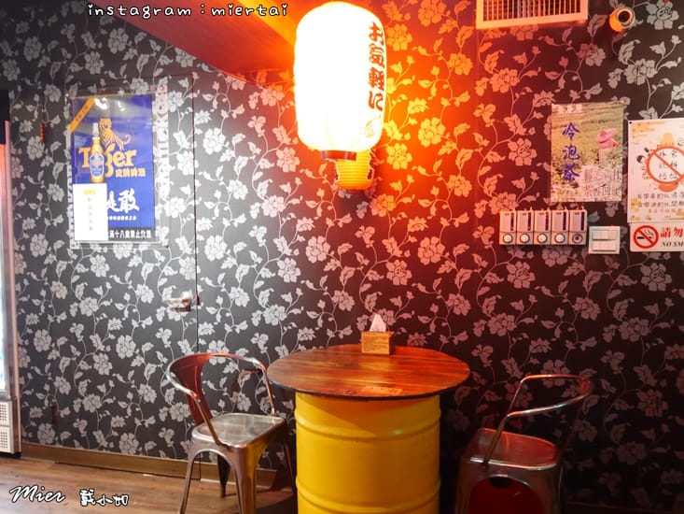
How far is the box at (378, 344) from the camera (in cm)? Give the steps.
Opposite edges: (361, 343), (392, 343)
Physical size: about 14.0 cm
Size in the image = 392 - 361 = 31 px
Focal length: about 590 px
Distance from the camera = focal length * physical size / size in the image = 590 * 14.0 / 31 = 266.5 cm
